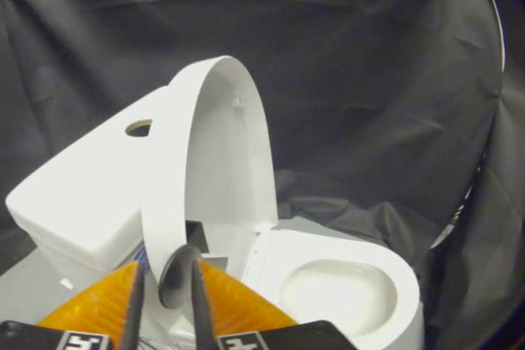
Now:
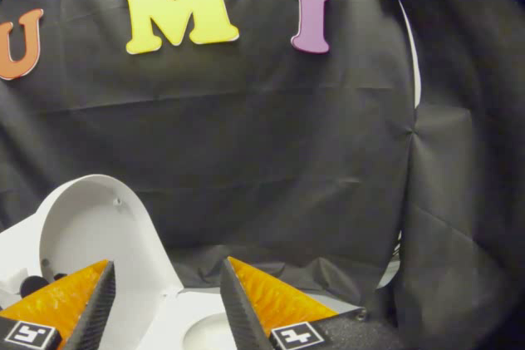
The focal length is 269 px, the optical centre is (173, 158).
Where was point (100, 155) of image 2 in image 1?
[169, 51]
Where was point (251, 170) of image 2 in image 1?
[343, 93]
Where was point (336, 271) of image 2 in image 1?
[397, 220]
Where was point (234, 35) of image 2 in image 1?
out of view
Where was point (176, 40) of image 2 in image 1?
out of view
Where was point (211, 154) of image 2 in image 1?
[305, 67]
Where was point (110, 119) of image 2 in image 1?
[190, 15]
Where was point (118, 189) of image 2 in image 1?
[239, 88]
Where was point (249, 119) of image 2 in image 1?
[350, 37]
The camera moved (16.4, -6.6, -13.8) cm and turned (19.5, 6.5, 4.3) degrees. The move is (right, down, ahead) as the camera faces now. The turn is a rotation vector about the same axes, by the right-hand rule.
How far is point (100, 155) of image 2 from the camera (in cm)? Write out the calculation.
Same point in image 1: (169, 51)
Lens distortion: too large to triangulate
Estimated depth ~ 100.2 cm
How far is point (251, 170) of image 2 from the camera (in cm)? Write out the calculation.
Same point in image 1: (343, 93)
Lens distortion: too large to triangulate
Estimated depth ~ 94.4 cm
